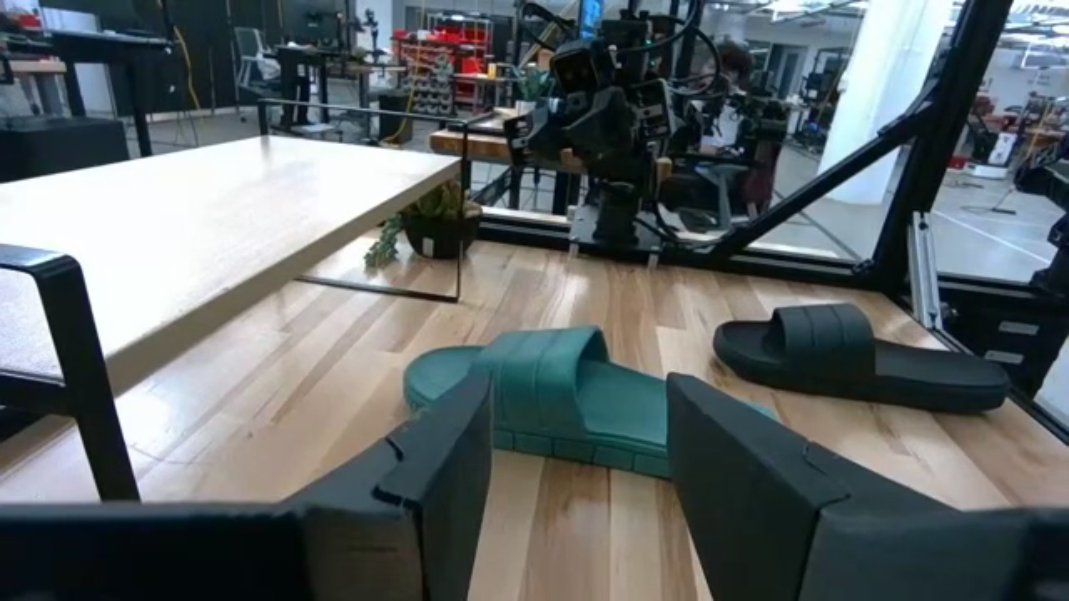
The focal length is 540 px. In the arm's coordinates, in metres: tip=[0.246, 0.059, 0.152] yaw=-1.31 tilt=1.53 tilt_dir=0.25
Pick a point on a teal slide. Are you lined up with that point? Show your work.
Teal slide: pixel (580, 409)
Going straight down, the gripper lands: below the image
Gap right in the image ≈ 0.029 m
Gap up in the image ≈ 0.205 m
Image right, in the arm's axes = (cos(yaw), sin(yaw)) = (cos(-1.31), sin(-1.31)) = (0.258, -0.966)
Image up, in the arm's axes = (-sin(yaw), cos(yaw)) = (0.966, 0.258)
Move = gap right * image right + gap up * image up = 0.029 * (0.258, -0.966) + 0.205 * (0.966, 0.258) = (0.206, 0.025) m
Target = tip + move = (0.246, 0.059) + (0.206, 0.025) = (0.452, 0.084) m
Length of the move = sqrt(0.206^2 + 0.025^2) = 0.208 m
Lined up (within 0.02 m)? 0.208 >= 0.02, so no
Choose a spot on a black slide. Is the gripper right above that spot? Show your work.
Black slide: pixel (814, 353)
Going straight down, the gripper lands: below the image
Gap right in the image ≈ 0.237 m
Gap up in the image ≈ 0.313 m
Image right, in the arm's axes = (cos(yaw), sin(yaw)) = (cos(-1.31), sin(-1.31)) = (0.258, -0.966)
Image up, in the arm's axes = (-sin(yaw), cos(yaw)) = (0.966, 0.258)
Move = gap right * image right + gap up * image up = 0.237 * (0.258, -0.966) + 0.313 * (0.966, 0.258) = (0.364, -0.148) m
Target = tip + move = (0.246, 0.059) + (0.364, -0.148) = (0.610, -0.089) m
Length of the move = sqrt(0.364^2 + (-0.148)^2) = 0.393 m
Lined up (within 0.02 m)? 0.393 >= 0.02, so no
